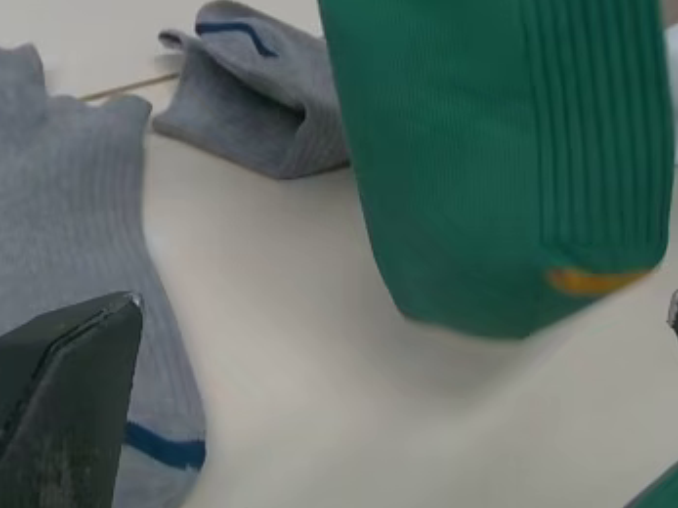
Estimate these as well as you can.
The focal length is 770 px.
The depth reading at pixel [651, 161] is 15.0 cm.
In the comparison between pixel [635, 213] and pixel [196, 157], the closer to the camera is pixel [635, 213].
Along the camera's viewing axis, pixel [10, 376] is 7.2 cm out.
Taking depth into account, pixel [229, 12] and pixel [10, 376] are 28.8 cm apart.
